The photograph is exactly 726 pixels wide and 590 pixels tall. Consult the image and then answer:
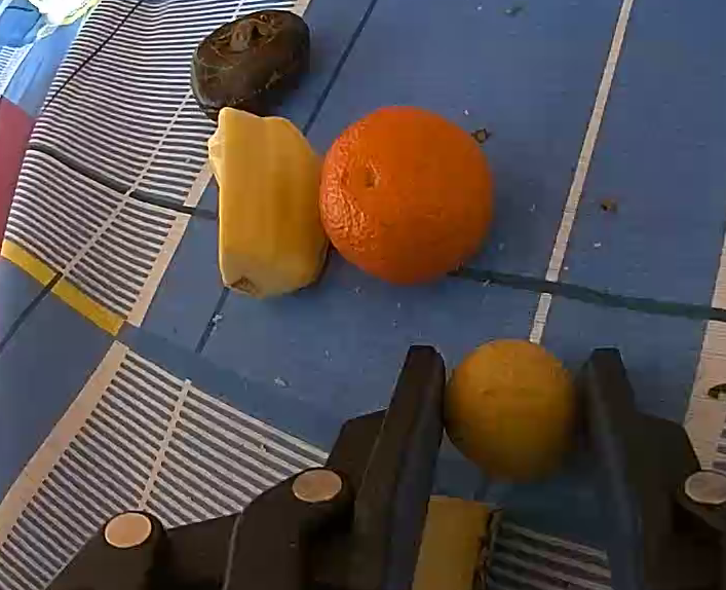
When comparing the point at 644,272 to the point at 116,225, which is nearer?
the point at 644,272

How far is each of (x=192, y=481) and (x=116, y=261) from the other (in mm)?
94

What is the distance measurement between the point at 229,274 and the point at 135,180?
4.32 inches

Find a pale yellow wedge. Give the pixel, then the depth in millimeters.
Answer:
(450, 572), 109 millimeters

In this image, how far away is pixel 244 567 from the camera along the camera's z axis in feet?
0.227

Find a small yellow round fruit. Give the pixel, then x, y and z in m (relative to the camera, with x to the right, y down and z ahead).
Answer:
[511,409], at (0.025, 0.020, 0.105)

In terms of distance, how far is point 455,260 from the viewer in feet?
0.452

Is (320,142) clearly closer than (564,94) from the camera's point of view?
No

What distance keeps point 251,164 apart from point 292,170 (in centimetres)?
1.1

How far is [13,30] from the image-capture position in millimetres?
493

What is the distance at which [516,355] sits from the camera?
11.1 centimetres

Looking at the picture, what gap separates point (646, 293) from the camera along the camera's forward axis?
0.121 meters

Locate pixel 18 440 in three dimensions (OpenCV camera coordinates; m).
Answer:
(-0.115, 0.050, 0.182)

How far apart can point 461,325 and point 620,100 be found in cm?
6.8

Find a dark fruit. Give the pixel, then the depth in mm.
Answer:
(250, 60), 199 mm

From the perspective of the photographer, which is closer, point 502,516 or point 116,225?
point 502,516

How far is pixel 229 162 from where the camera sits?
154 mm

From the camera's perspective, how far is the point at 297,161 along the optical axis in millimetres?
161

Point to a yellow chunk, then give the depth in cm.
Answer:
(268,217), 15.7 cm

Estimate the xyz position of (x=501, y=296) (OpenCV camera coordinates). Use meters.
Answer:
(0.031, 0.001, 0.140)

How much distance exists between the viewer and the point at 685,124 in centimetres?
12.9
